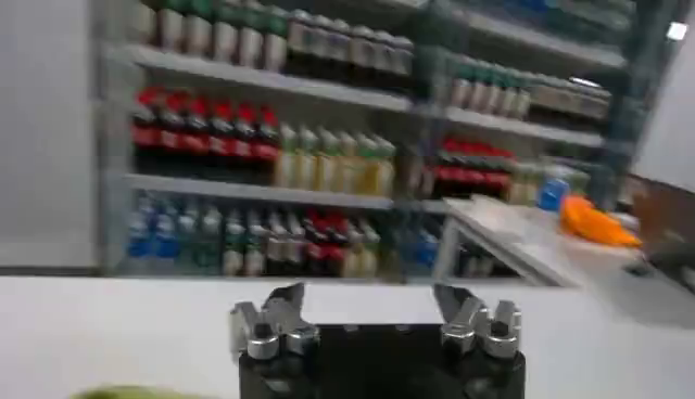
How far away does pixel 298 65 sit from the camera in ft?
3.756

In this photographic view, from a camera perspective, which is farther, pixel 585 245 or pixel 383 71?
pixel 383 71

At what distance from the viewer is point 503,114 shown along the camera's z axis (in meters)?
1.437

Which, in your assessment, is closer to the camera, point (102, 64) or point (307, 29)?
point (102, 64)

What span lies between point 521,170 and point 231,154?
118.6cm

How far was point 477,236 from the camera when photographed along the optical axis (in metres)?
1.073

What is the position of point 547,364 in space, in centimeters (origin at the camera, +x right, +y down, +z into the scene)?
(26.0, 21.2, 45.7)

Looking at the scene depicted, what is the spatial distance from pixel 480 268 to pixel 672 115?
1.301 metres

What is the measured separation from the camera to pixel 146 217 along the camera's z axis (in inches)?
45.23

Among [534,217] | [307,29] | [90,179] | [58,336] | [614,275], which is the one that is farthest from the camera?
[90,179]

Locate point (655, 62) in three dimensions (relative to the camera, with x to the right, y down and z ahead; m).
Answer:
(1.327, -0.593, 1.525)

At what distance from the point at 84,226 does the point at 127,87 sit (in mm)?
908

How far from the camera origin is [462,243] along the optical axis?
146.3cm

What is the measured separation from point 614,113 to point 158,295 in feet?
6.369

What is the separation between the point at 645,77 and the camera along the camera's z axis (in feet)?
5.059

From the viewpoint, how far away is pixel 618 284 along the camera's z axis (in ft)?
2.520

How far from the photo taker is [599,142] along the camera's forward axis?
163.4cm

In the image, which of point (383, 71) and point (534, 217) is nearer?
point (534, 217)

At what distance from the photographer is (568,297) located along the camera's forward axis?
2.138ft

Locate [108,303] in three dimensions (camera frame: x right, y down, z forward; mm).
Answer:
(-275, 119, 412)

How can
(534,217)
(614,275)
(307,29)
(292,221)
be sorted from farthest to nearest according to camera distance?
(292,221) > (307,29) > (534,217) > (614,275)

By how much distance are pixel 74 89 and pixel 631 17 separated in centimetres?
235.0

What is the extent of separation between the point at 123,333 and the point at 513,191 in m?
1.517
